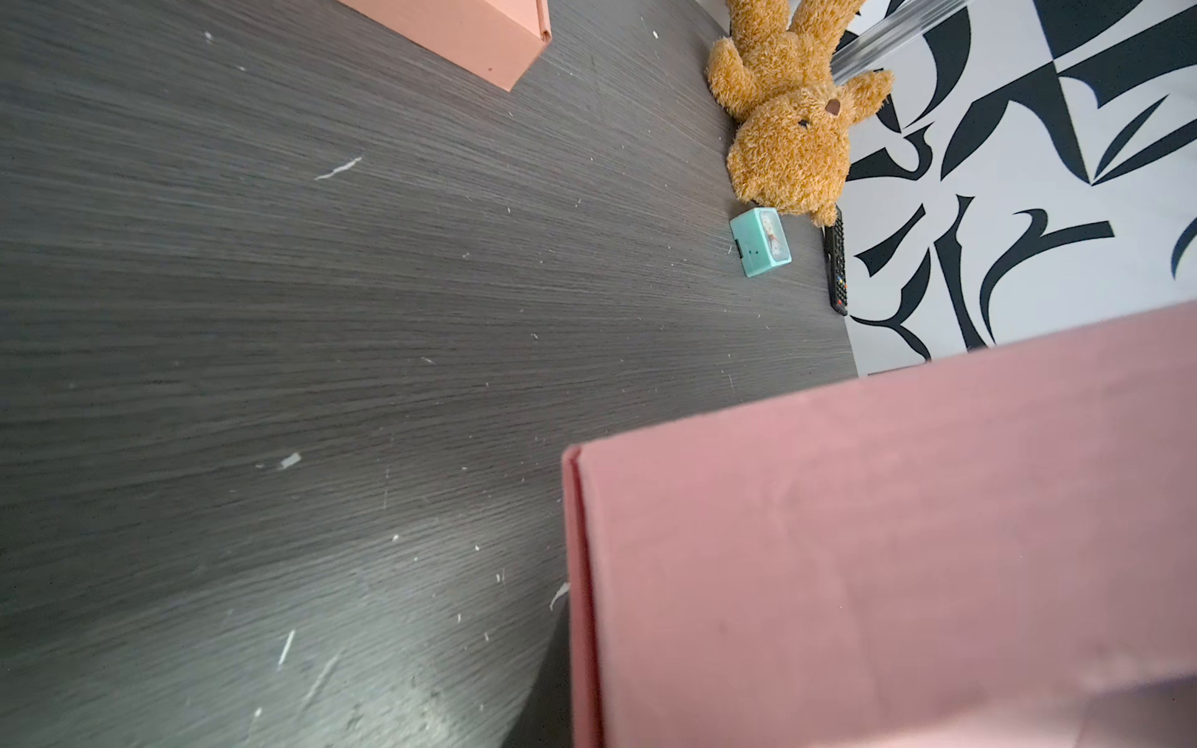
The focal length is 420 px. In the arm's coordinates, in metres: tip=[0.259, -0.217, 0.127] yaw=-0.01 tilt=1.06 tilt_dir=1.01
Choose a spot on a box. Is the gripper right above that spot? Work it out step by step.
Box: at (488, 35)
Spot straight below the gripper: (417, 568)
Offset right in the picture: about -0.016 m (measured in the arm's xy plane; from this camera angle, the point appears right of the landing spot)
Offset up in the picture: about 0.247 m
Picture right, in the arm's axes = (cos(yaw), sin(yaw)) = (cos(-0.01), sin(-0.01)) = (1.000, -0.010)
Picture up, in the arm's axes = (-sin(yaw), cos(yaw)) = (0.010, 1.000)
Move = offset right * picture right + offset up * picture up = -0.016 * (1.000, -0.010) + 0.247 * (0.010, 1.000) = (-0.014, 0.247) m
Goal = tip + move = (0.259, -0.217) + (-0.014, 0.247) = (0.245, 0.030) m
Length of the move = sqrt((-0.014)^2 + 0.247^2) = 0.247 m
Lined up (within 0.02 m)? 0.247 >= 0.02, so no
